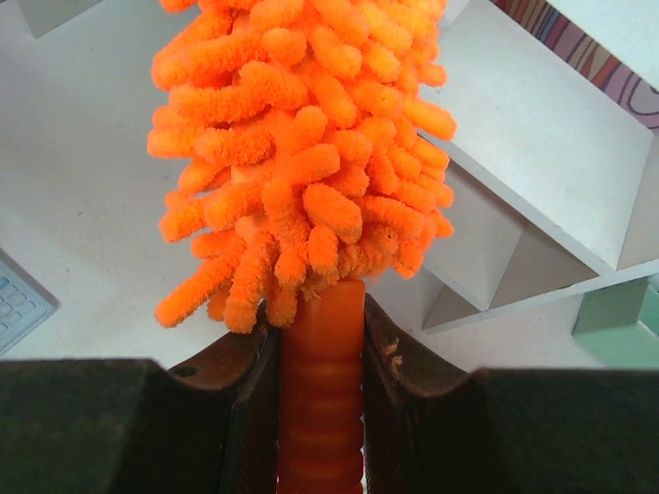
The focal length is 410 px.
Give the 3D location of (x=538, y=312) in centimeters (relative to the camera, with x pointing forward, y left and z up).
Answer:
(54.3, -28.0, -8.2)

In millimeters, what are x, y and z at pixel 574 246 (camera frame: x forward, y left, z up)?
(264, -160, 3)

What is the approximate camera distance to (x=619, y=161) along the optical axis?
11.75 inches

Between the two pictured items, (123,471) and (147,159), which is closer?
(123,471)

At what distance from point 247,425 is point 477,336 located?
0.48 metres

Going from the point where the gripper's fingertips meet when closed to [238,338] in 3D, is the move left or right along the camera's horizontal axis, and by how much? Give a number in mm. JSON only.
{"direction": "left", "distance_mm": 20}

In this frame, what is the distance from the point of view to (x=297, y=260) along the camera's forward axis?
0.323ft

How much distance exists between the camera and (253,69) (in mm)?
92

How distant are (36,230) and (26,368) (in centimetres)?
44.4

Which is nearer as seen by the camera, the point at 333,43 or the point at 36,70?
the point at 333,43

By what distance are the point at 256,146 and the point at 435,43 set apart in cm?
6.6

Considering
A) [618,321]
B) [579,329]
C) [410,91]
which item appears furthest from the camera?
[579,329]

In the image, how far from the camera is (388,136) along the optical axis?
0.10 m

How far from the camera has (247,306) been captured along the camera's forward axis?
0.10 m

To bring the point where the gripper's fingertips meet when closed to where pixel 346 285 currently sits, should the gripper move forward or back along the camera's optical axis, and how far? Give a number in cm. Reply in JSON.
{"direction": "back", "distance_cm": 4.1}

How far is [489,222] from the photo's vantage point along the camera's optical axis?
40.6 centimetres

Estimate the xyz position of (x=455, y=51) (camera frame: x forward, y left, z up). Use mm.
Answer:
(282, -89, 139)

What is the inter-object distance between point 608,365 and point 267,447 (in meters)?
0.60

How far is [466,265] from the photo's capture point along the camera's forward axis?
1.249 feet

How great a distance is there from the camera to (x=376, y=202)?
0.346 feet

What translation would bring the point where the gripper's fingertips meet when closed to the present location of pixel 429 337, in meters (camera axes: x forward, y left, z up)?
(0.333, -0.122, -0.084)

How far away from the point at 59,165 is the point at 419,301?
1.394 ft

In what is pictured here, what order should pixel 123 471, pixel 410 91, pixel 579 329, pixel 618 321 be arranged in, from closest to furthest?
pixel 123 471, pixel 410 91, pixel 618 321, pixel 579 329

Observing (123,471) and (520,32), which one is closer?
(123,471)

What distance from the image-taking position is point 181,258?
42.6 cm

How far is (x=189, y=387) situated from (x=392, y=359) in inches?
1.97

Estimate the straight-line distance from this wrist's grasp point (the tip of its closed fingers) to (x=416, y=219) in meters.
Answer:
0.06
